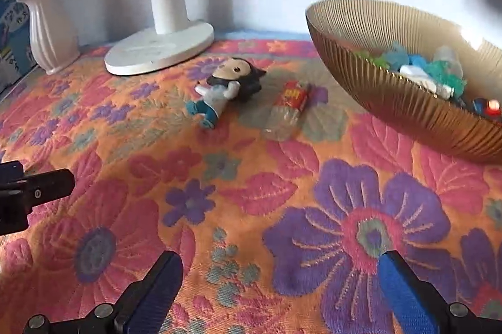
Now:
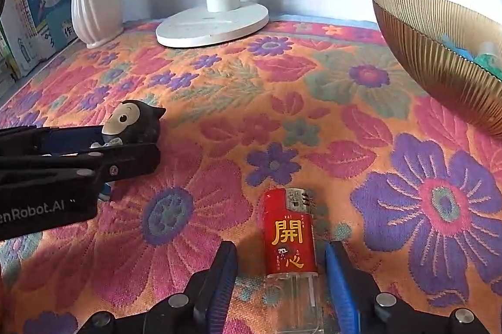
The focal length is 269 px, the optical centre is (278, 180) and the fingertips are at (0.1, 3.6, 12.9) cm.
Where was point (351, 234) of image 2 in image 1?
[259, 276]
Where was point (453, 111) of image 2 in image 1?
[396, 128]
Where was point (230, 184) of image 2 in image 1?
[149, 224]
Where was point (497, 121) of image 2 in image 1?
[439, 138]
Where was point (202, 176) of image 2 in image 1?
[125, 216]
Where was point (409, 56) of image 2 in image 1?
[337, 74]
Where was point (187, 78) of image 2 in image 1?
[125, 110]
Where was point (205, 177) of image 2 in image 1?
[128, 217]
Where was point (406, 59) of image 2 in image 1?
[340, 77]
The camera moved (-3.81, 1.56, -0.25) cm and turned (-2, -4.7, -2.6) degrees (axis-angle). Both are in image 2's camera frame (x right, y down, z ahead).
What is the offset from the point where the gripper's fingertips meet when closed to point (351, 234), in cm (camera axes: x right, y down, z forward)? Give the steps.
In image 1: (259, 276)
Lens distortion: small
Without the rotation = (259, 276) rotated by (2, 4.7, 2.6) degrees = (277, 265)
Parallax in x = 277 - 351 = -74 px
Pixels from centre = 277 - 278 = -1 px
Depth = (focal length * move right - pixels from centre * move ahead) / parallax = (269 * (-3.81) - (-1) * (-0.25)) / (-74) = (-1024.89 - 0.25) / (-74) = -1025.14 / (-74) = 13.9 cm
Right of the camera ~ 3.9 cm
Down from the camera ~ 2.8 cm
From the fingertips = (right, down, depth) - fingertips = (3.9, 2.8, 13.9) - (0.1, 3.6, 12.9) = (3.8, -0.8, 1.0) cm
Between the fingers? maybe
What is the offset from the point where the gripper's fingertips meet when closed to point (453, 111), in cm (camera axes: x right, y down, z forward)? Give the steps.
In image 1: (396, 128)
Lens distortion: too large to triangulate
Depth ~ 18.4 cm
Right of the camera ~ 14.6 cm
Down from the camera ~ -5.8 cm
From the fingertips = (right, down, depth) - fingertips = (14.6, -5.8, 18.4) - (0.1, 3.6, 12.9) = (14.5, -9.4, 5.5) cm
Between the fingers? no
